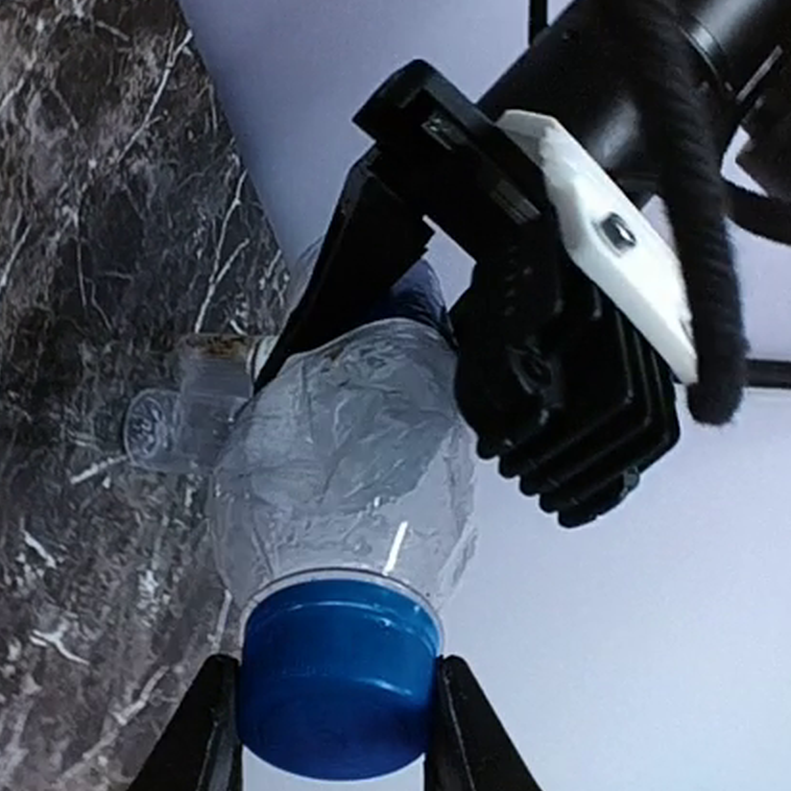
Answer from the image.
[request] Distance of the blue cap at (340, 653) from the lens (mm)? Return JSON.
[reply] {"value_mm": 81}
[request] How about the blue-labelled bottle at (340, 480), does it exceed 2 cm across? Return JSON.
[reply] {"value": true}
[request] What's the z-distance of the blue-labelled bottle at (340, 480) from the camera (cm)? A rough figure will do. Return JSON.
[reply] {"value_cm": 11}
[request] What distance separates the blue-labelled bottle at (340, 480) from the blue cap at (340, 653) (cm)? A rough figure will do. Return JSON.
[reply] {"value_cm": 4}
